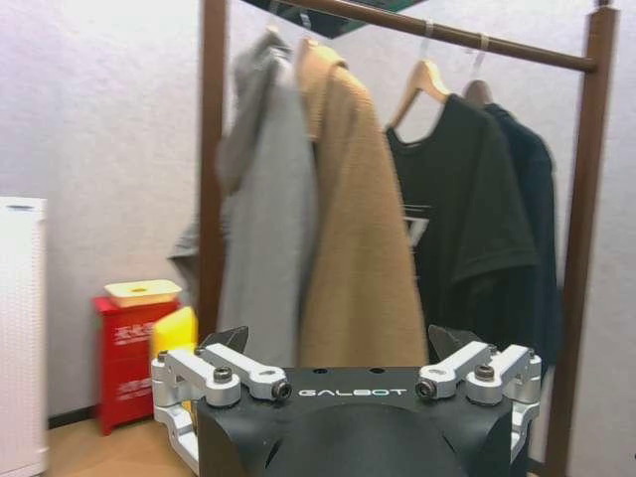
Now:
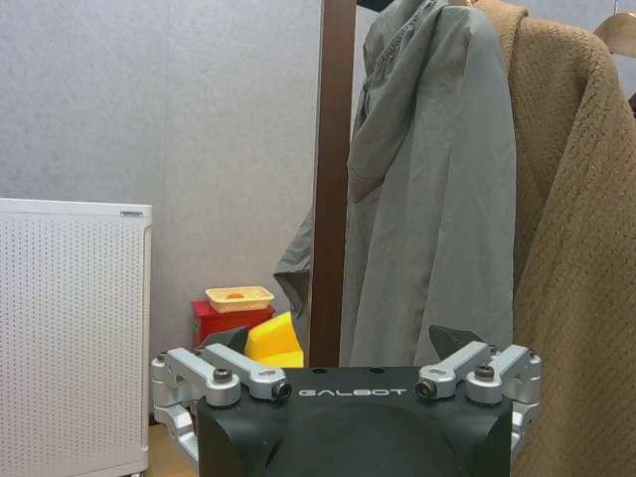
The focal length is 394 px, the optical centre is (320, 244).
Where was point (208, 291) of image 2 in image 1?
[108, 286]
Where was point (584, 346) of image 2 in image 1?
[355, 285]
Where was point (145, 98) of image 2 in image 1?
[32, 87]
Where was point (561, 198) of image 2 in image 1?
[341, 192]
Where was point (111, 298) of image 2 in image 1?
[0, 296]
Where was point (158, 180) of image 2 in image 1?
[51, 173]
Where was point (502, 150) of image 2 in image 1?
[296, 162]
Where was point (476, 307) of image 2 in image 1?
[279, 260]
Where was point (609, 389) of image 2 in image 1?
[368, 310]
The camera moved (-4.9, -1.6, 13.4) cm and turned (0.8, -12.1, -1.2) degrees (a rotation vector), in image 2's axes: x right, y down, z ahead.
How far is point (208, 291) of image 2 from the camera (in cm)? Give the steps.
Match in image 1: (108, 286)
Lens distortion: small
Without the rotation = (108, 286) rotated by (-0.8, 12.1, 1.2) degrees = (205, 285)
Parallax in y = 285 - 291 = -6 px, too small to triangulate
Depth ≈ 184.6 cm
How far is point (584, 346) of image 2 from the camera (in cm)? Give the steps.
Match in image 1: (355, 285)
Lens distortion: small
Without the rotation = (355, 285) rotated by (-0.8, 12.1, 1.2) degrees = (441, 294)
Parallax in x = 441 - 584 = -143 px
Pixels from centre = 441 - 320 = 121 px
Depth = (focal length × move right - pixels from centre × move ahead) / parallax = (394 × (-4.9) - 121 × 13.4) / (-143) = (-1930.6 - 1621.4) / (-143) = -3552 / (-143) = 24.8 cm
